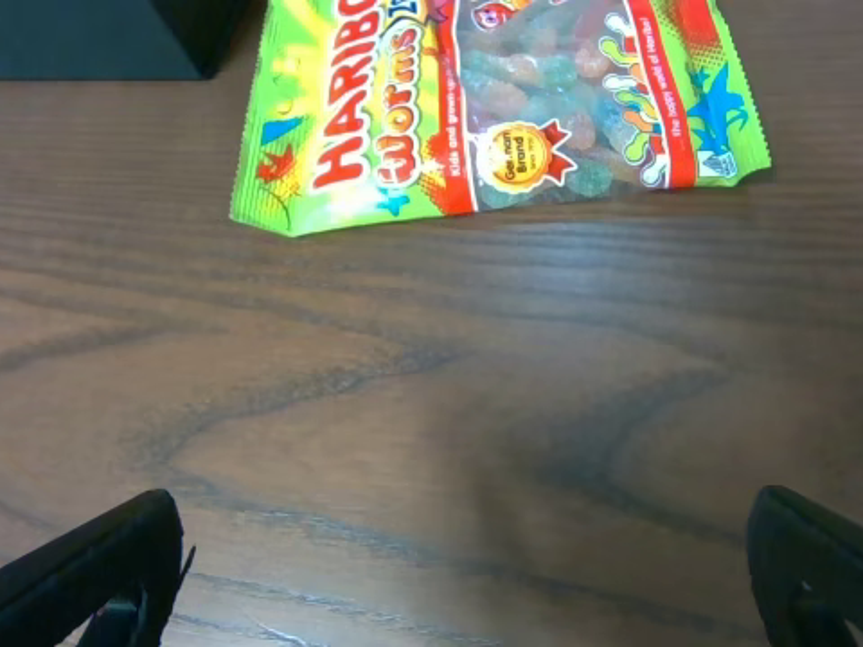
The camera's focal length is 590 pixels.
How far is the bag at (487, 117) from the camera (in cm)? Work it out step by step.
Real span: about 19.0 cm
Opposite edges: (247, 117), (757, 117)
Span in pixels = 757 - 247 = 510 px
Distance from the camera = focal length * real span / span in pixels = 590 * 19.0 / 510 = 22.0 cm
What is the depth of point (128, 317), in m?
0.219
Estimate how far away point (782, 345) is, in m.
0.178
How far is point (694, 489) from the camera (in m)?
0.165
